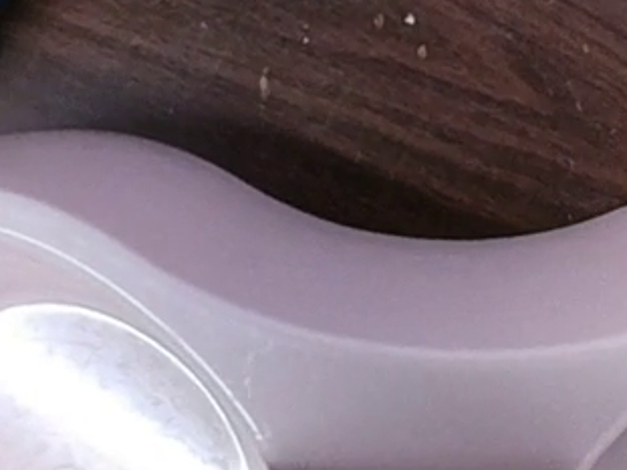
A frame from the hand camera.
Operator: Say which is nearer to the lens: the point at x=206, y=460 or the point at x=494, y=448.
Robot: point at x=494, y=448
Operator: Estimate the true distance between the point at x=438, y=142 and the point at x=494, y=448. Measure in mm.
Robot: 74
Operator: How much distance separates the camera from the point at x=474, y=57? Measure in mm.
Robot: 140
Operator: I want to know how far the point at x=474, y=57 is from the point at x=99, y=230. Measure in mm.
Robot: 89
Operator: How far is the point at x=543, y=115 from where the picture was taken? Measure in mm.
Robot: 139
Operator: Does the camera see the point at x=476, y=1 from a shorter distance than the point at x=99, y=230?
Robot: No
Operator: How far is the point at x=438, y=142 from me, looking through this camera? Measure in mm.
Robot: 142
